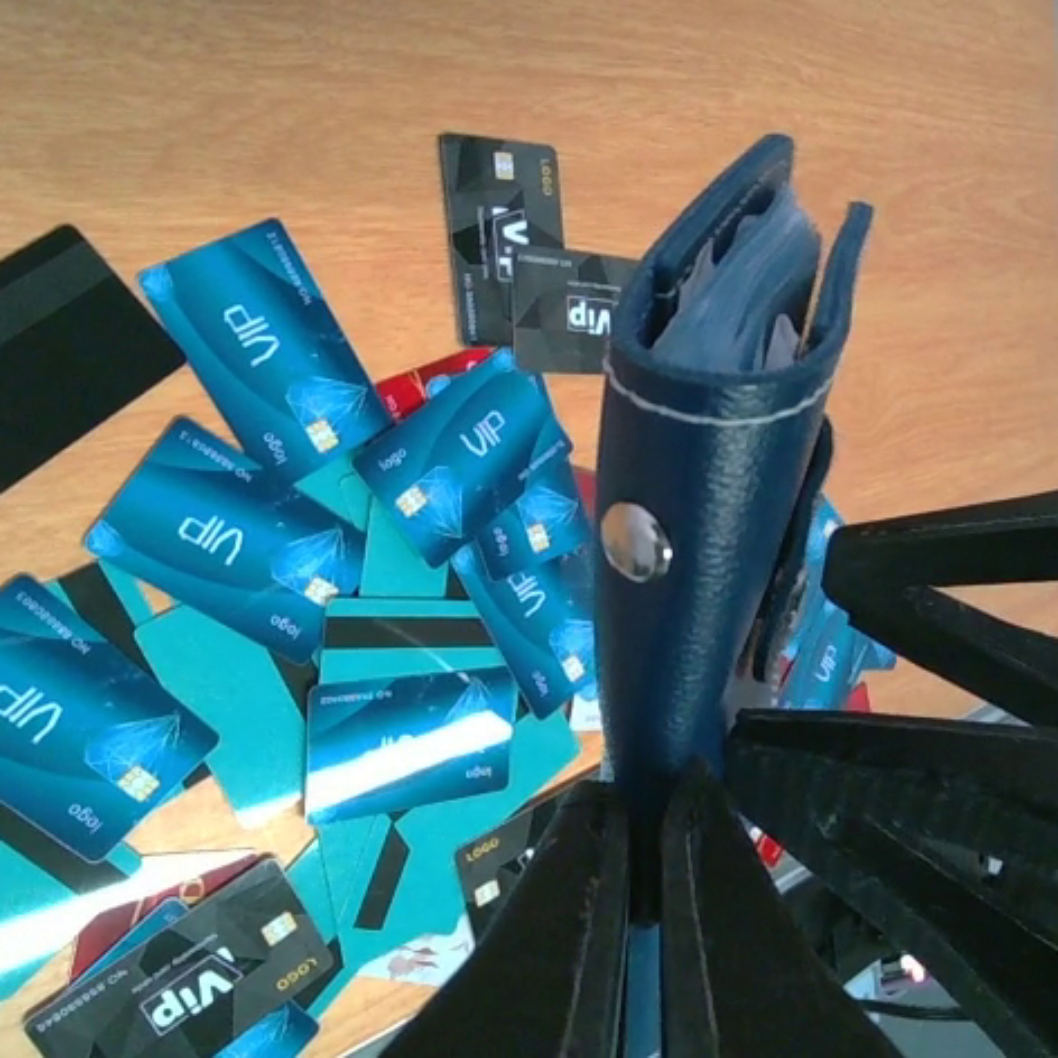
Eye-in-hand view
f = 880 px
The blue chip card located at (238, 301) vs the black VIP card located at (503, 184), which is nearer the lens? -> The blue chip card is the nearer one.
Looking at the blue chip card located at (238, 301), how wide is it? -> 52 mm or so.
What's the biggest dimension of the blue chip card located at (238, 301)? -> Around 84 mm, longest side.
